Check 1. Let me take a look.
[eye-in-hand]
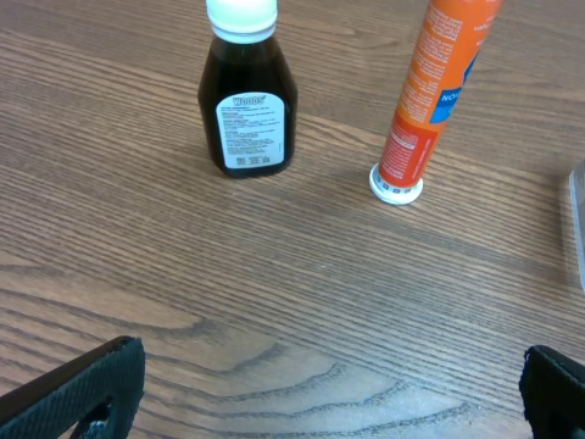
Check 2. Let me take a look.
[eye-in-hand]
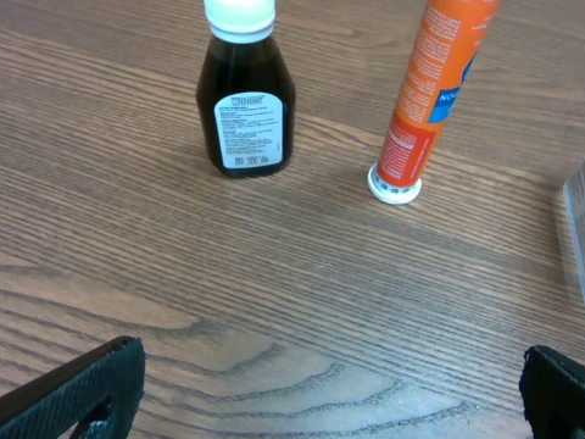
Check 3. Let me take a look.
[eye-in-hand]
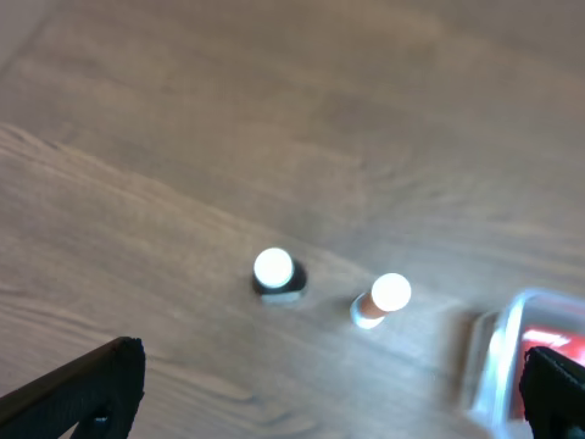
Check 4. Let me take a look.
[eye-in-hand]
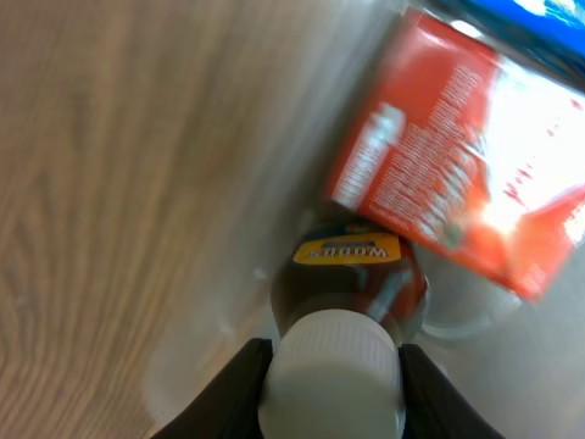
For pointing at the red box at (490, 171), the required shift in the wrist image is up.
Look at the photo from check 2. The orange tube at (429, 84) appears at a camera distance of 18.0 centimeters.
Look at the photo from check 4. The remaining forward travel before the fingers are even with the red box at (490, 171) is 5.8 centimeters.
